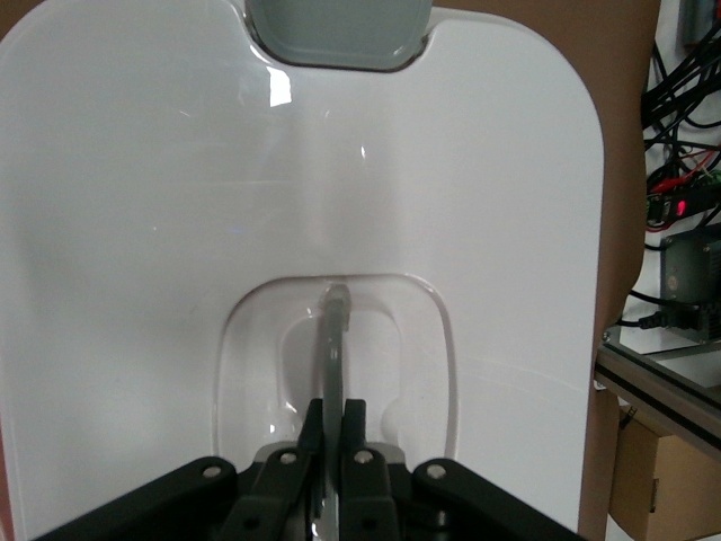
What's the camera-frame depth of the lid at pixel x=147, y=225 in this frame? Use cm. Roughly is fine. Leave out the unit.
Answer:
15
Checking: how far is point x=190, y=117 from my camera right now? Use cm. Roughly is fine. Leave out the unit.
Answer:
15
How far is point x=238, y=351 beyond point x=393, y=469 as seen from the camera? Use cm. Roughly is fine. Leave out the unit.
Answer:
5
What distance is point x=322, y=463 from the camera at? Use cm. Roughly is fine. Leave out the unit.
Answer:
14
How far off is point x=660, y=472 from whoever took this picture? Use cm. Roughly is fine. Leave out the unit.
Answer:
51
